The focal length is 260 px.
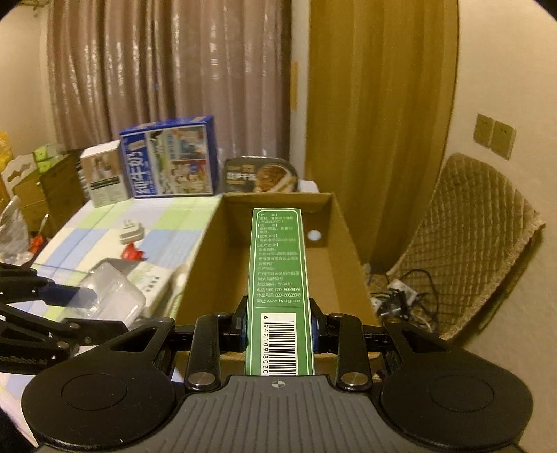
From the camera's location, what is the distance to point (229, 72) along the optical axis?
4.207 ft

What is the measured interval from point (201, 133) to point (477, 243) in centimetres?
78.2

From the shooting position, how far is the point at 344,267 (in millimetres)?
401

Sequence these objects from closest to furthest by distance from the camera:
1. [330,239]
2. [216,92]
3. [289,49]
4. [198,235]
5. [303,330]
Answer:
[303,330] < [330,239] < [198,235] < [289,49] < [216,92]

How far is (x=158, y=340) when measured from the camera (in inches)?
2.84

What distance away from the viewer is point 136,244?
0.563 meters

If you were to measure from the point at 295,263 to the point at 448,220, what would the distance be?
29.67 inches

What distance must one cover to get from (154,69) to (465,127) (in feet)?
5.269

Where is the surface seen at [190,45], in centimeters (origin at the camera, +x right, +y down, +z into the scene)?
(-51.7, -117.1, 117.0)

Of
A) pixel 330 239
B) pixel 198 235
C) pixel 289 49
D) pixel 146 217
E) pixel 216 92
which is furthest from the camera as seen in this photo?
pixel 216 92

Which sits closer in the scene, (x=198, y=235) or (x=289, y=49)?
(x=198, y=235)

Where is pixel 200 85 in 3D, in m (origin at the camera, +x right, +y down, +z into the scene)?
(-0.471, -0.957, 1.352)

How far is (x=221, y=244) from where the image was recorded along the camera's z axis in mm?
462

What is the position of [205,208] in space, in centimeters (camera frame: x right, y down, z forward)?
(-19.7, -8.8, 69.3)

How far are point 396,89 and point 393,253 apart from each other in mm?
655

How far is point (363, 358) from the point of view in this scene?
66 millimetres

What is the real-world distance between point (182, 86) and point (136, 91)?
0.316 m

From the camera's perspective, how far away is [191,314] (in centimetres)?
29.4

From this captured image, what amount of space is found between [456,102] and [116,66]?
1838mm

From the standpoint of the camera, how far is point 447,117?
2.204 ft

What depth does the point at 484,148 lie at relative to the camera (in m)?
0.540

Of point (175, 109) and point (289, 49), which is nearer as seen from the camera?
point (289, 49)

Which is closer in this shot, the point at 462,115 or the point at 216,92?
the point at 462,115
